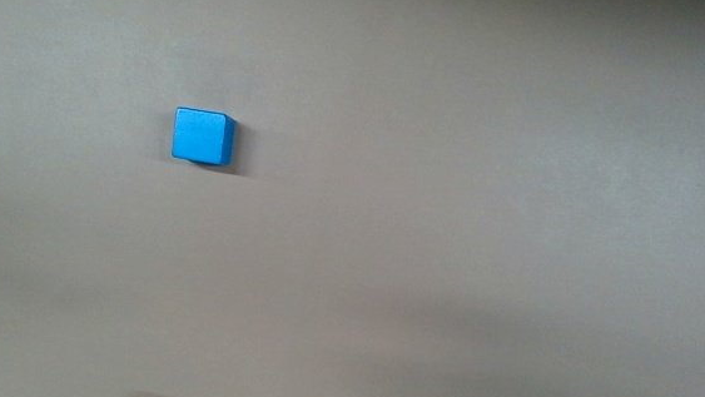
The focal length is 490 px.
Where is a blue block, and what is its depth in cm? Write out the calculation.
Location: (202, 133)
Edge pixels: (174, 133), (231, 141)
Apparent size = √((231 - 174)² + (141 - 133)²) = 58 px
True size ≈ 5.6 cm
Distance from the camera = focal length · true size / apparent size = 490 · 5.6 / 58 = 47.3 cm
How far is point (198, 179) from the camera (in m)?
0.53
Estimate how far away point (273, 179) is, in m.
0.52
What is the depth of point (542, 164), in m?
0.51
